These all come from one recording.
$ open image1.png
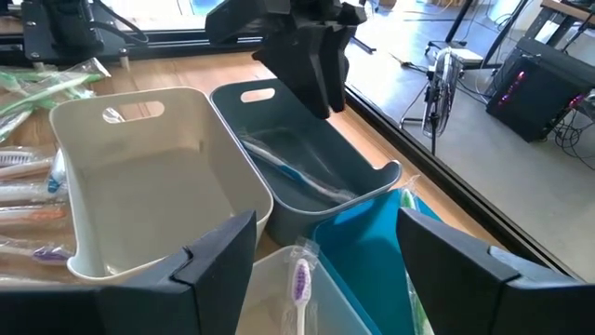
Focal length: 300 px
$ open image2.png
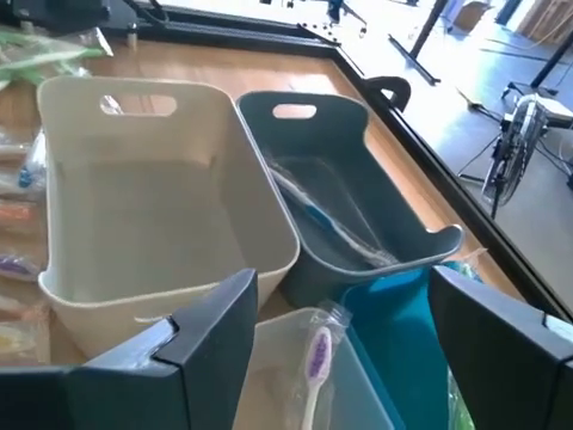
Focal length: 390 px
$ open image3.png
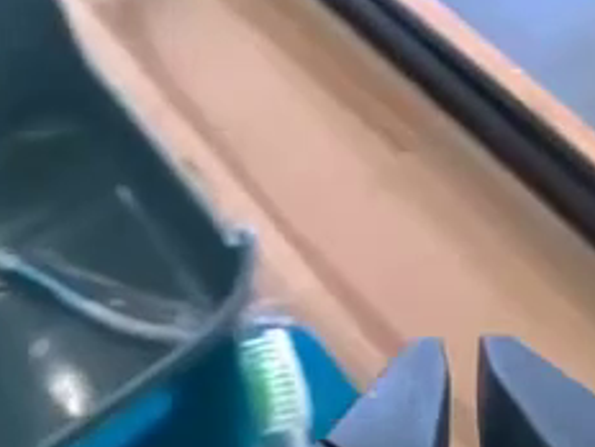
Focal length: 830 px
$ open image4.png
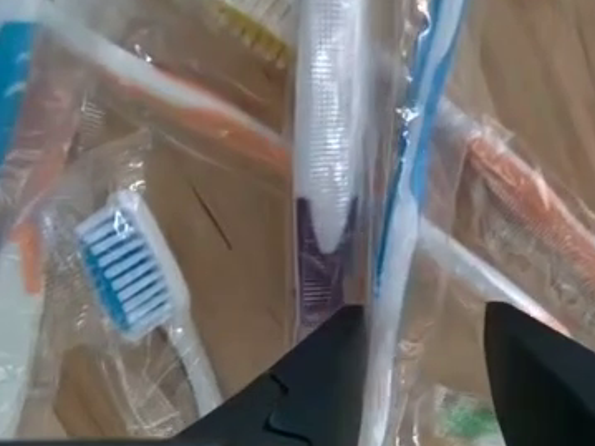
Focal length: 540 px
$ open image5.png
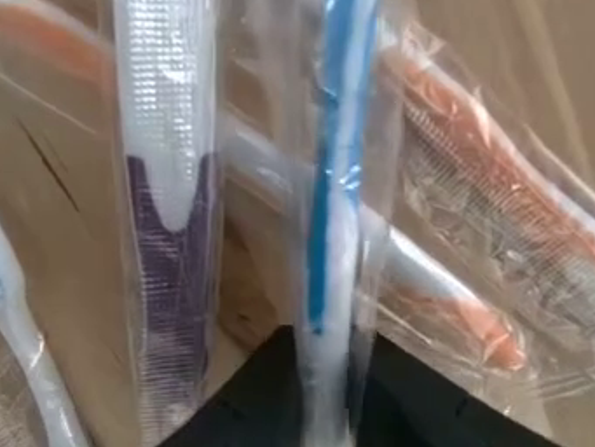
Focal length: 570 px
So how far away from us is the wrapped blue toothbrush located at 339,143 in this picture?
It's roughly 8.8 cm from the lens.

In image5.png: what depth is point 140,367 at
The depth is 9.9 cm.

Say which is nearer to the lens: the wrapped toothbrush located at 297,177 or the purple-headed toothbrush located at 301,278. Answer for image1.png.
The purple-headed toothbrush is nearer.

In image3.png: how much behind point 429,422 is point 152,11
Estimated 36.4 cm.

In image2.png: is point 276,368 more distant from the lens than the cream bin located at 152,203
no

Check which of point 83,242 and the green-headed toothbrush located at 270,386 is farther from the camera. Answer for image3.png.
Point 83,242.

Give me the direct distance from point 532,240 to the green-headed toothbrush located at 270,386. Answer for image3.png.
About 14.3 cm.

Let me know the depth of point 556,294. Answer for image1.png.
4.9 cm.

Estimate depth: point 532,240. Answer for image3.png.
Roughly 33.4 cm.

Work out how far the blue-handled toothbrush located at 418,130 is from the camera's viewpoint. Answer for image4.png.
About 10.2 cm.

